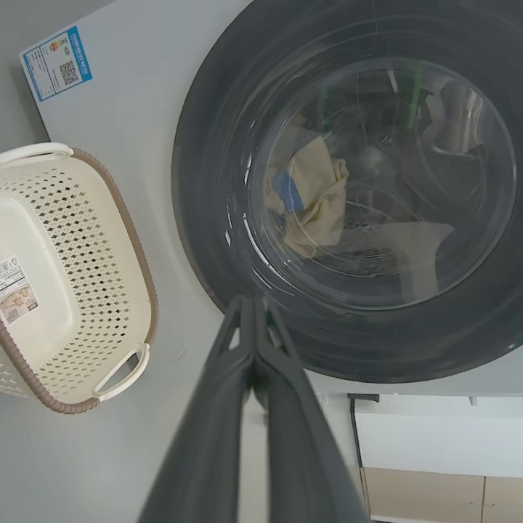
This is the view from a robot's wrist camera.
Scanning this image right to left, as in Arabic, would you reach the basket seen at (27, 255) before or after the centre?
Answer: After.
Is the big white front-loading washing machine seen at (498, 126) neither right of the centre nor in the exact middle of the photo?
Answer: No.
